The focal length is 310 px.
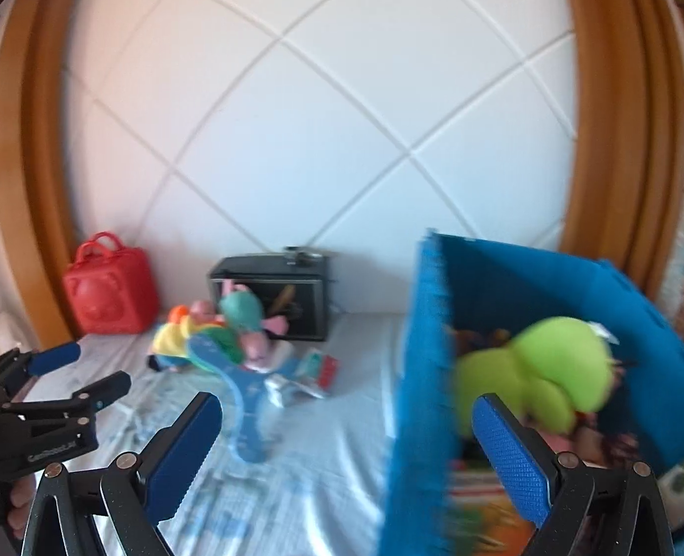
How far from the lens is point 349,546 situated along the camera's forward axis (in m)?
0.297

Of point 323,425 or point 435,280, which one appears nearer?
point 435,280

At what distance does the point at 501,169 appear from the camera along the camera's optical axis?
0.652m

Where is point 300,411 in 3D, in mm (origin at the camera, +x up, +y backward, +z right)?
(-249, -531, -78)

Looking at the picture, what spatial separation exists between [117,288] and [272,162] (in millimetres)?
513

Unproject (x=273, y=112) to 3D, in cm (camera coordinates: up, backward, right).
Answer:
(38.7, -62.1, -15.7)

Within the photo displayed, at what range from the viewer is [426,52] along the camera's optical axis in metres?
0.541

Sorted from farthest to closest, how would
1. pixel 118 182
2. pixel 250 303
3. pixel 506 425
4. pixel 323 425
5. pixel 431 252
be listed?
pixel 118 182 → pixel 250 303 → pixel 323 425 → pixel 431 252 → pixel 506 425

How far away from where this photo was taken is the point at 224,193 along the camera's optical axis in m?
0.708

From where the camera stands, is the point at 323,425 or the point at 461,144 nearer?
the point at 323,425

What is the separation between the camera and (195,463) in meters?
0.079

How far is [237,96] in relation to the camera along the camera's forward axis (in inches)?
23.70

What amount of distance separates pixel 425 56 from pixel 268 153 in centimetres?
43.4

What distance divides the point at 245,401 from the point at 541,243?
0.836 metres

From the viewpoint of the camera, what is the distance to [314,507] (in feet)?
1.167

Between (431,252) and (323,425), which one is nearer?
(431,252)

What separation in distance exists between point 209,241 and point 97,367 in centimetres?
47.3

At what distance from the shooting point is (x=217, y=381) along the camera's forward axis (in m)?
0.594

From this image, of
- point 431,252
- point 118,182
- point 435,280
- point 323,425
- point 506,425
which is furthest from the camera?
point 118,182

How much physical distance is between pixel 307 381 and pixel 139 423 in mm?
372

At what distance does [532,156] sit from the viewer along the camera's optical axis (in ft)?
2.053

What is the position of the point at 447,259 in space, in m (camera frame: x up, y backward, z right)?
(0.036, -0.552, 0.199)

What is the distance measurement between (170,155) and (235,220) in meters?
0.260
